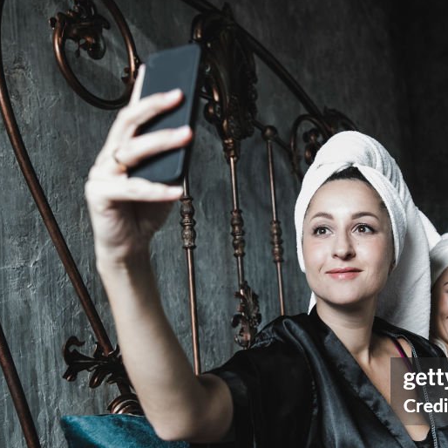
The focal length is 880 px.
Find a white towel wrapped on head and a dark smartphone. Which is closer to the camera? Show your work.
White towel wrapped on head: at (400, 220), depth: about 150.4 cm
Dark smartphone: at (184, 114), depth: about 84.7 cm
Compare the depths: 84.7 < 150.4
Answer: dark smartphone
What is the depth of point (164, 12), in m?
2.064
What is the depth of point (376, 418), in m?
1.327
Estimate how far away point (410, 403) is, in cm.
145.0
